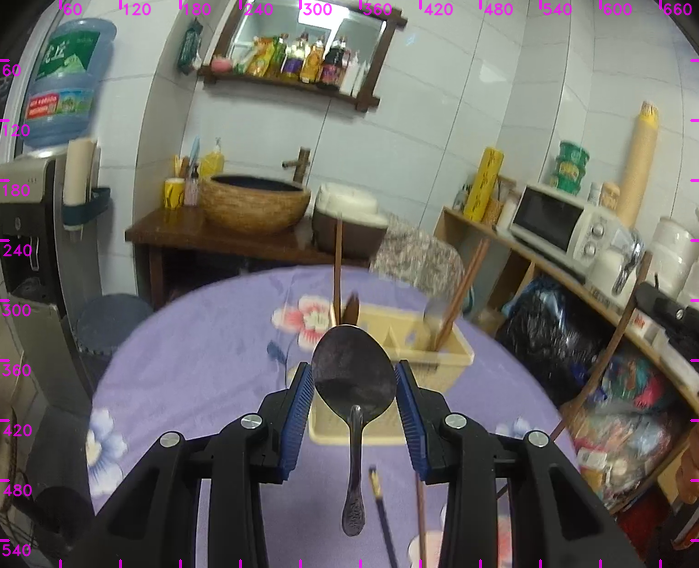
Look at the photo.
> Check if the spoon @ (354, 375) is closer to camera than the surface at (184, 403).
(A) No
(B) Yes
B
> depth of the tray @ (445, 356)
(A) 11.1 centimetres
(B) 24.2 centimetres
B
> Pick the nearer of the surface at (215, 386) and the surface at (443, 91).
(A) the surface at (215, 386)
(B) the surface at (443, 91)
A
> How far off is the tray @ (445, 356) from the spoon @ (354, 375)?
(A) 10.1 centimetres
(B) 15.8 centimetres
B
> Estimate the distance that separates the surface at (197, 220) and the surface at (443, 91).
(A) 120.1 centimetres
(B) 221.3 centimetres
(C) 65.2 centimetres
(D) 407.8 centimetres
A
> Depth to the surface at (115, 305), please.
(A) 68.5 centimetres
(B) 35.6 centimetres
A
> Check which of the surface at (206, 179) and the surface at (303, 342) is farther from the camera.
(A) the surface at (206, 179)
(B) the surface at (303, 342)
A
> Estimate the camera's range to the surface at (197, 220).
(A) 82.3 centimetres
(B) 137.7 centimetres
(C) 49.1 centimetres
A
